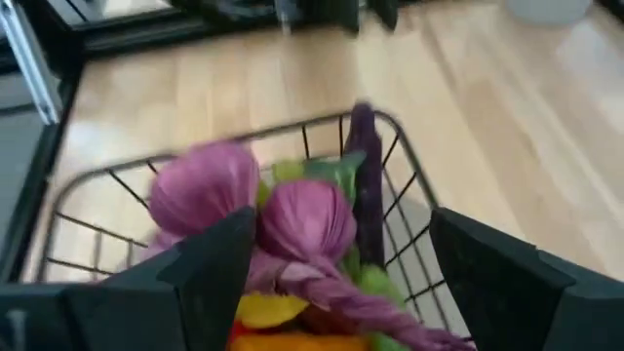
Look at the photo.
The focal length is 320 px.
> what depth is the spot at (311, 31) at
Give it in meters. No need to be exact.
Approx. 0.45 meters
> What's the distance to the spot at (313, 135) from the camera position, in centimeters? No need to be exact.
Approx. 36 centimeters
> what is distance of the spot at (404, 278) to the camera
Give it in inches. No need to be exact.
Approx. 10 inches
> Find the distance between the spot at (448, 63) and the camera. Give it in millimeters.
Approx. 396 millimeters
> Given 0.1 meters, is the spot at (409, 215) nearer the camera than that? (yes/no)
No
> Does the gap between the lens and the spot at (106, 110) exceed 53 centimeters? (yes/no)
No
